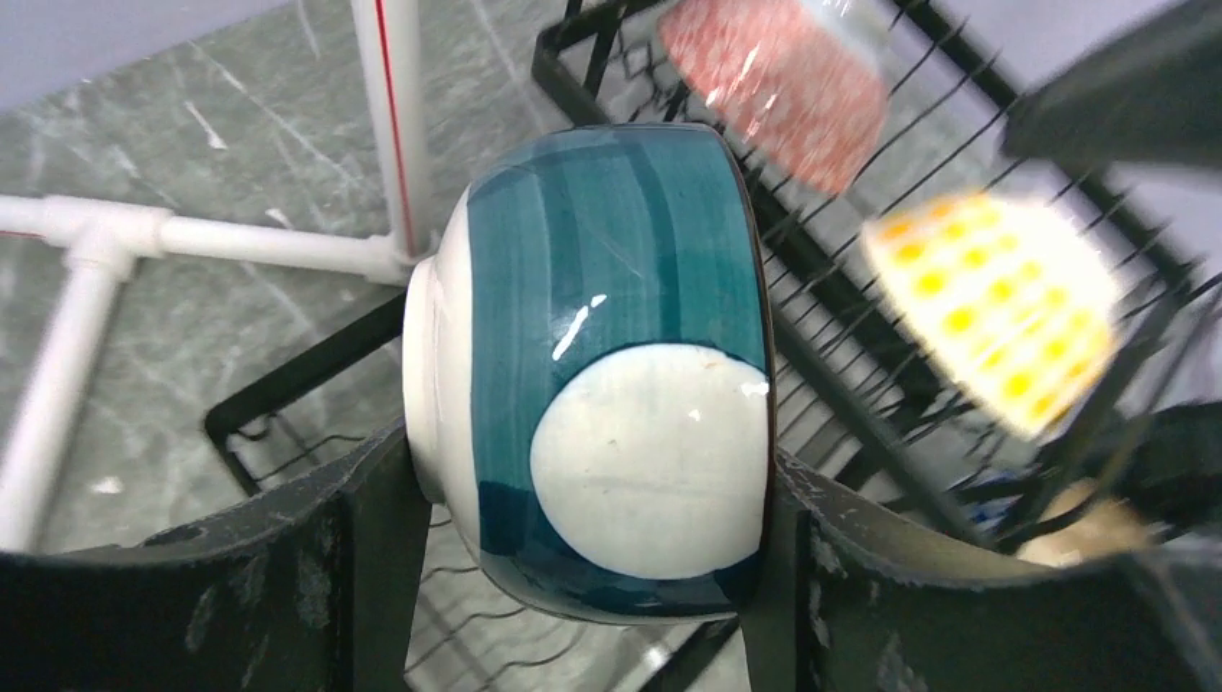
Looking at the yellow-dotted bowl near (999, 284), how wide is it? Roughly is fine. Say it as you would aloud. Nine centimetres.
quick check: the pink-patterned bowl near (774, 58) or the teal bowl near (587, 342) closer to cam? The teal bowl.
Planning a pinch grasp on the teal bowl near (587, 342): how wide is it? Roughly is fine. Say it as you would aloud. Six centimetres.
